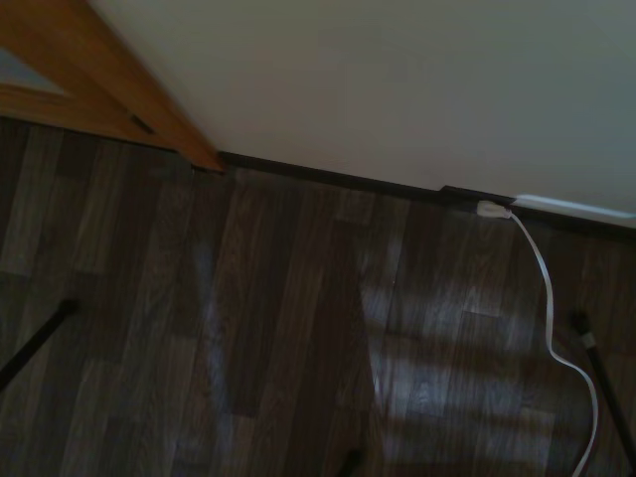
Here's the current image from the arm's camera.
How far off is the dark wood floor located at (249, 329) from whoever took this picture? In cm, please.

Around 121 centimetres.

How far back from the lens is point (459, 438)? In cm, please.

121 centimetres, roughly.

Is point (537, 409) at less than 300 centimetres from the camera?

yes

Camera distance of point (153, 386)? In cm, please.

Its depth is about 121 centimetres.

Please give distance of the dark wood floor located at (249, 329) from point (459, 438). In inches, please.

19 inches or so.

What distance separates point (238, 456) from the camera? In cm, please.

Close to 121 centimetres.

